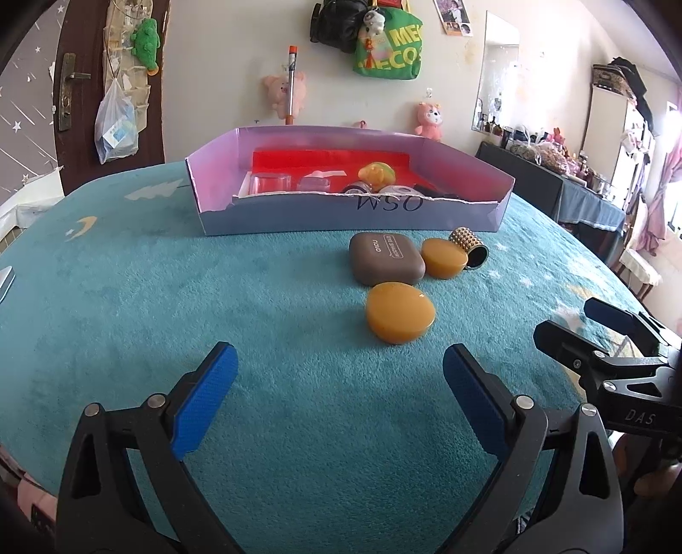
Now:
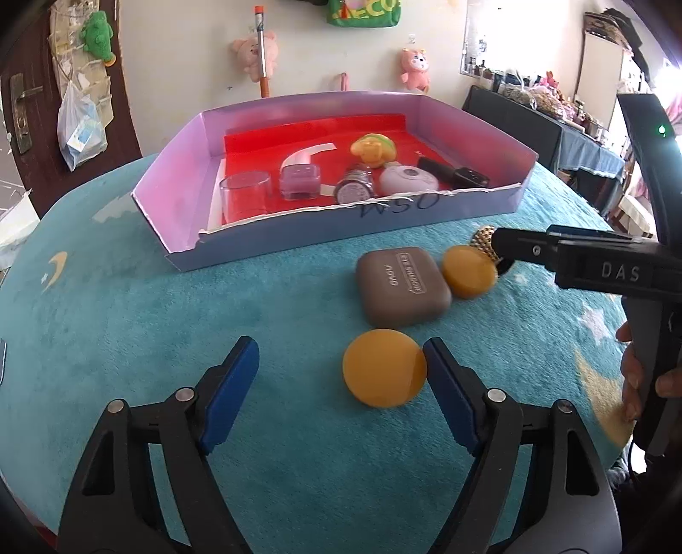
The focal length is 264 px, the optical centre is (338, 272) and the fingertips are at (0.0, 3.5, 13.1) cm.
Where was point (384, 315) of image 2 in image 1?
[368, 270]
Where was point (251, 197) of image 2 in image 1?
[274, 186]
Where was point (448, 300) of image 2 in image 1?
[422, 270]
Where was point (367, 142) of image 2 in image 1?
[372, 167]
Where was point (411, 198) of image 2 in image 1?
[398, 198]
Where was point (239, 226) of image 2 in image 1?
[265, 196]
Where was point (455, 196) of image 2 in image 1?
[436, 202]
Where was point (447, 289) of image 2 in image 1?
[422, 262]
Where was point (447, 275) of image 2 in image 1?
[424, 253]
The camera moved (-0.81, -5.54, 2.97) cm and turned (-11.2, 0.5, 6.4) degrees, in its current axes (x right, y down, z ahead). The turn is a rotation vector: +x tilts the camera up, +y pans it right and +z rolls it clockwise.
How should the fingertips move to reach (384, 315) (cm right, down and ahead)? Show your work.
In image 1: (368, 270)
Lens distortion: small
Without the rotation = (368, 270) rotated by (11.2, -0.5, -6.4) degrees = (363, 214)
Disparity in y = 214 - 315 = -101 px
Pixels from centre = 214 - 272 = -58 px
Depth = (focal length * move down - pixels from centre * move ahead) / disparity = (264 * (-5.54) - (-58) * 2.97) / (-101) = (-1462.56 - (-172.26)) / (-101) = -1290.3 / (-101) = 12.8 cm
Right of the camera = (x - centre x) * depth / focal length = (384 - 338) * 12.8 / 264 = 2.2 cm
Down from the camera = (y - centre y) * depth / focal length = (315 - 272) * 12.8 / 264 = 2.1 cm
From the fingertips = (right, down, depth) - fingertips = (2.2, 2.1, 12.8) - (0.0, 3.5, 13.1) = (2.2, -1.4, -0.3) cm
Between the fingers? maybe
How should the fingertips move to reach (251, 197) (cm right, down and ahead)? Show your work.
In image 1: (274, 186)
Lens distortion: small
Without the rotation = (274, 186) rotated by (11.2, -0.5, -6.4) degrees = (253, 133)
Disparity in y = 133 - 197 = -64 px
Pixels from centre = 133 - 272 = -139 px
Depth = (focal length * move down - pixels from centre * move ahead) / disparity = (264 * (-5.54) - (-139) * 2.97) / (-64) = (-1462.56 - (-412.83)) / (-64) = -1049.73 / (-64) = 16.4 cm
Right of the camera: about -5.8 cm
Down from the camera: about -4.9 cm
From the fingertips = (right, down, depth) - fingertips = (-5.8, -4.9, 16.4) - (0.0, 3.5, 13.1) = (-5.8, -8.4, 3.3) cm
Between the fingers? no
